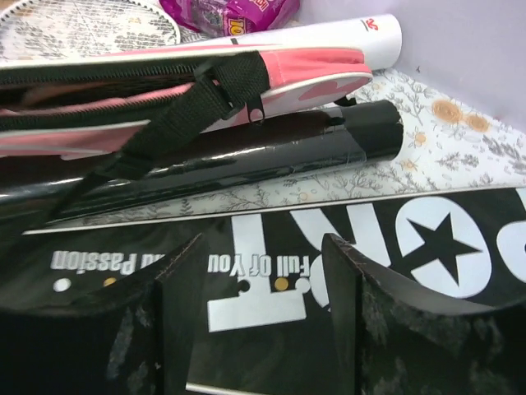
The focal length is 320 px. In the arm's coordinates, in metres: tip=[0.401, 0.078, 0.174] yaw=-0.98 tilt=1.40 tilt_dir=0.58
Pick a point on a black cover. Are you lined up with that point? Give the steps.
Black cover: pixel (271, 288)
Going straight down, the gripper lands at: (250, 310)
Error right in the picture ~ 0.018 m
Error up in the picture ~ 0.019 m
Picture right, in the arm's axes = (cos(yaw), sin(yaw)) = (cos(-0.98), sin(-0.98)) = (0.557, -0.830)
Picture up, in the arm's axes = (-sin(yaw), cos(yaw)) = (0.830, 0.557)
Move = error right * picture right + error up * picture up = 0.018 * (0.557, -0.830) + 0.019 * (0.830, 0.557) = (0.026, -0.004) m
New position = tip + move = (0.401, 0.078) + (0.026, -0.004) = (0.427, 0.074) m
Distance to move = sqrt(0.026**2 + (-0.004)**2) = 0.026 m
Lined up (within 0.02 m)? 0.026 >= 0.02, so no
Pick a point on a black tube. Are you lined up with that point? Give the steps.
Black tube: pixel (248, 160)
Going straight down, the gripper lands at: (250, 310)
Error right in the picture ~ -0.007 m
Error up in the picture ~ 0.124 m
Picture right, in the arm's axes = (cos(yaw), sin(yaw)) = (cos(-0.98), sin(-0.98)) = (0.557, -0.830)
Picture up, in the arm's axes = (-sin(yaw), cos(yaw)) = (0.830, 0.557)
Move = error right * picture right + error up * picture up = -0.007 * (0.557, -0.830) + 0.124 * (0.830, 0.557) = (0.099, 0.075) m
New position = tip + move = (0.401, 0.078) + (0.099, 0.075) = (0.500, 0.153) m
Distance to move = sqrt(0.099**2 + 0.075**2) = 0.124 m
Lined up (within 0.02 m)? 0.124 >= 0.02, so no
